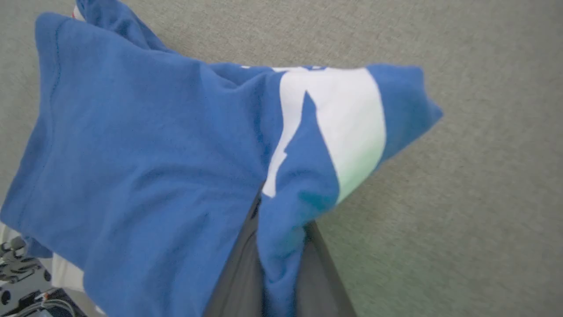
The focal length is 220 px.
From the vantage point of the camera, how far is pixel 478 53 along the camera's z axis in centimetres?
13.9

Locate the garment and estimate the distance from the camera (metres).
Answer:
(145, 167), 0.105 metres

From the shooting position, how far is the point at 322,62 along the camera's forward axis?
0.476 ft

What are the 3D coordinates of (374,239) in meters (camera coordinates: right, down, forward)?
(0.051, 0.044, 0.117)

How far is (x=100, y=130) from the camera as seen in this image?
4.38 inches

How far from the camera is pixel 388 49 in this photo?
0.14 m

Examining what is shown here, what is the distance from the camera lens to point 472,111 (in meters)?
0.13

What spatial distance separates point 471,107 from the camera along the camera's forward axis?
128 millimetres

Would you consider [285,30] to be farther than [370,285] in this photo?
Yes

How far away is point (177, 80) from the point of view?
4.48 inches

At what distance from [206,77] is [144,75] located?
0.03 meters

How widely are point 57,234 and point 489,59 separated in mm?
292

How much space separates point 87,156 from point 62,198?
0.106 ft

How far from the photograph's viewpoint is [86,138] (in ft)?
0.37

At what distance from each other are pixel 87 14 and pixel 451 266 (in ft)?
0.89

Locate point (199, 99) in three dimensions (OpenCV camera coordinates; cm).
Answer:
(-4.2, -3.0, 11.3)

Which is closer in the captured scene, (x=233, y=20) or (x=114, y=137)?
(x=114, y=137)
